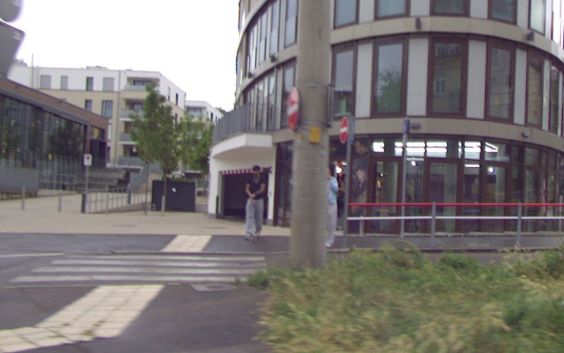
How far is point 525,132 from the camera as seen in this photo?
18.9 metres

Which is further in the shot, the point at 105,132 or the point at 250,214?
the point at 105,132

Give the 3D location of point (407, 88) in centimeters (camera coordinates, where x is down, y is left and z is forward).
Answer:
(-247, -371, 1866)

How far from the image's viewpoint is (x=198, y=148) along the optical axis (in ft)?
172

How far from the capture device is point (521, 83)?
19.2 metres

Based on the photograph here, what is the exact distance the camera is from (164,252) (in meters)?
13.8

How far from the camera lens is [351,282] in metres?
7.58

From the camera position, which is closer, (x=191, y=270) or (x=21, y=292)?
(x=21, y=292)

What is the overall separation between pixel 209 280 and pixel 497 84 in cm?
1623

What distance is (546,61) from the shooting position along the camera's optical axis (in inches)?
792

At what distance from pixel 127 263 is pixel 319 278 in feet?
18.3

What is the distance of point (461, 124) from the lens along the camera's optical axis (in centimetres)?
1815

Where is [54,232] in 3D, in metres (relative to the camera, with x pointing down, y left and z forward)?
(1.54, 6.56, 18.60)

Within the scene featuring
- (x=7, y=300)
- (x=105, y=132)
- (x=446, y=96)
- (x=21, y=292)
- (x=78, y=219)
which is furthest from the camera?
(x=105, y=132)

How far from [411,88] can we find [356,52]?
7.54 ft

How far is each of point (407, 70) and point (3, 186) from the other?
24.1 meters

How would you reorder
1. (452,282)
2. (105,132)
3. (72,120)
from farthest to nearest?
(105,132) > (72,120) > (452,282)

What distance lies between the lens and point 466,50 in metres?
18.4

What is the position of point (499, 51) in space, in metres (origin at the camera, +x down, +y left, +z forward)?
(-3.90, -7.08, 20.47)

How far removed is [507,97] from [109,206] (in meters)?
23.5

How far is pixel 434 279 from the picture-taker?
7826 millimetres

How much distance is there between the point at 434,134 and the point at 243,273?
368 inches

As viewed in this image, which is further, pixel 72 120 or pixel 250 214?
pixel 72 120
